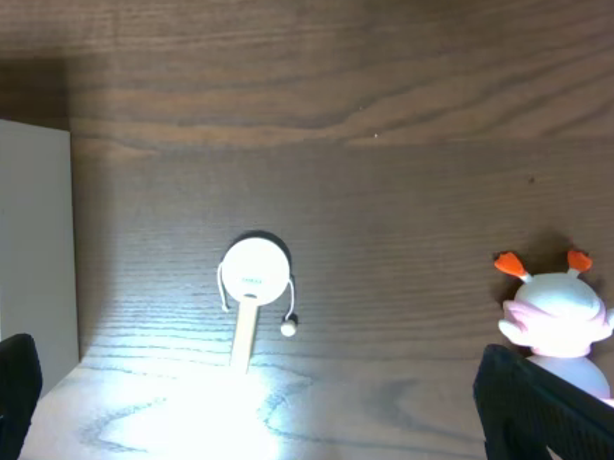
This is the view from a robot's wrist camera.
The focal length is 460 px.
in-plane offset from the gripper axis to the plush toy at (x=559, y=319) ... Right: 199 millimeters, down: 116 millimeters.
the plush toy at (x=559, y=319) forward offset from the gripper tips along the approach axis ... 169 millimeters.
